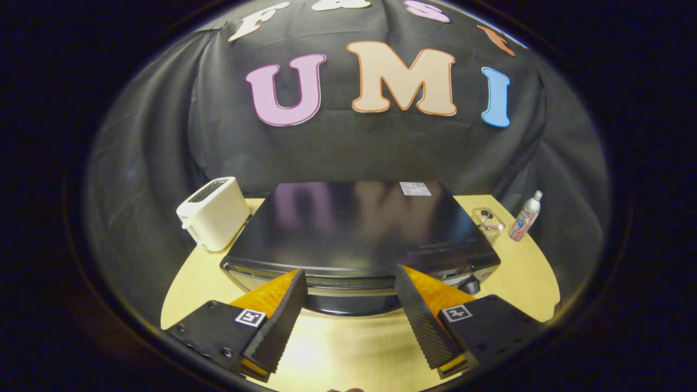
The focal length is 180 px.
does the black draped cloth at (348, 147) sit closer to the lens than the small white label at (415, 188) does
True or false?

False

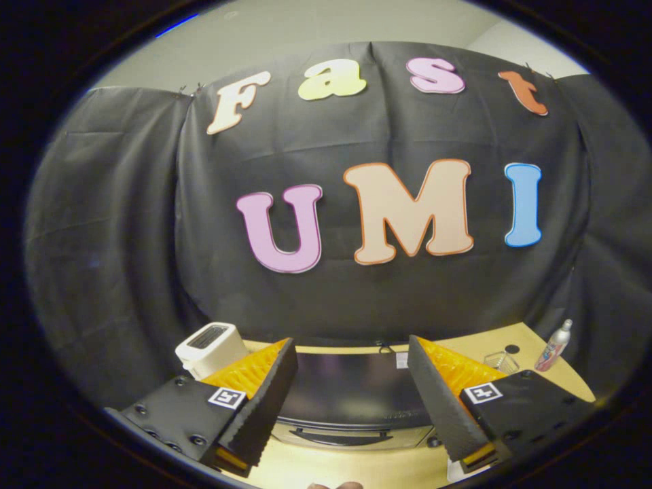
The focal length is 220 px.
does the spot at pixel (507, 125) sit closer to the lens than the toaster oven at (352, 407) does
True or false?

False

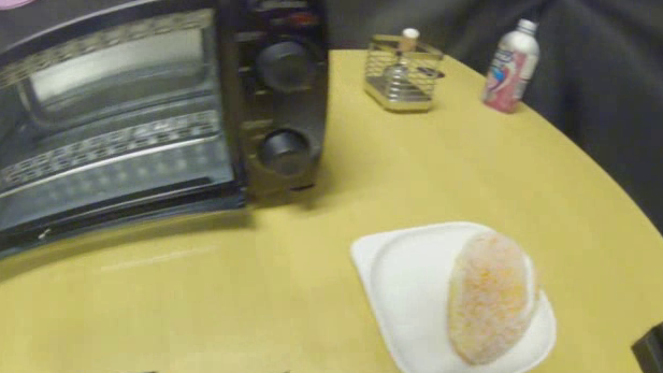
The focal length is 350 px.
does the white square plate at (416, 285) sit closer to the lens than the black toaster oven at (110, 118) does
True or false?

True

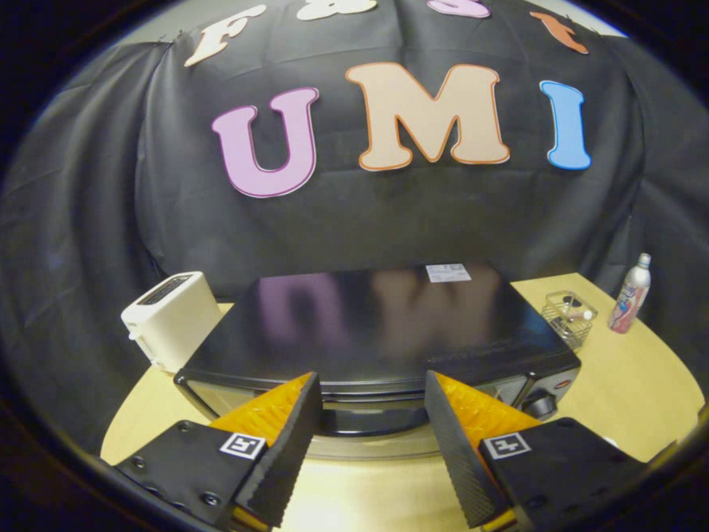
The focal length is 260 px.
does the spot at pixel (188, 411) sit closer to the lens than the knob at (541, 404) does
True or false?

False

